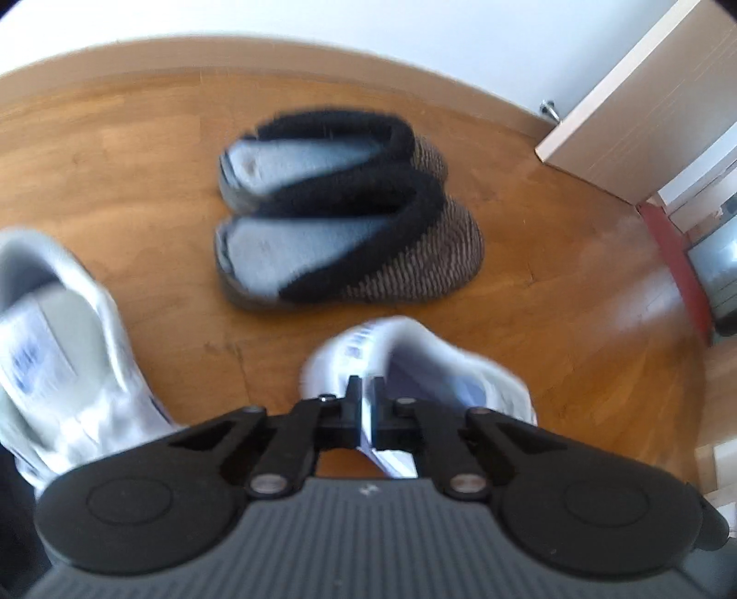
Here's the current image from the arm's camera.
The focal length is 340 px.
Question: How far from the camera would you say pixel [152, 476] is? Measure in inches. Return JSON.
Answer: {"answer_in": 2.1}

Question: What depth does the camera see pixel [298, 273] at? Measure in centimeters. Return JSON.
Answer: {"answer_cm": 22.5}

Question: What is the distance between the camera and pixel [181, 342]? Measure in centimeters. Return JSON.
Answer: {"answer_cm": 20.6}

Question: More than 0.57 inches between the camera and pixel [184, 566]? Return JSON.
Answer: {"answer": true}

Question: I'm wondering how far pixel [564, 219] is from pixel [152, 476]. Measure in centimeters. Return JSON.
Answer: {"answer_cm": 67.6}

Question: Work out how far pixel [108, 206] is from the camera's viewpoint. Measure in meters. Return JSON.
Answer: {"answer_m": 0.209}

